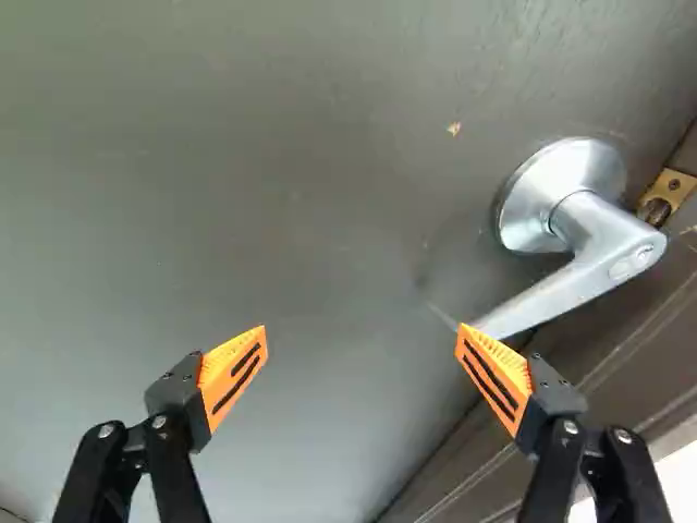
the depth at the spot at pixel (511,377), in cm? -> 12.7
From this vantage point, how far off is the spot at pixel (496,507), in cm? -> 29.0
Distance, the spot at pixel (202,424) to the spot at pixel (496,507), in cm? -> 34.7
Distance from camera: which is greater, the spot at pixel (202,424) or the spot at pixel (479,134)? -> spot at pixel (479,134)
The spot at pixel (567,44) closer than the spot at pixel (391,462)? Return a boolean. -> true
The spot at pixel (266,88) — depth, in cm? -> 12.3
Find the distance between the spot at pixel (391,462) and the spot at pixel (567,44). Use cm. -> 45.8
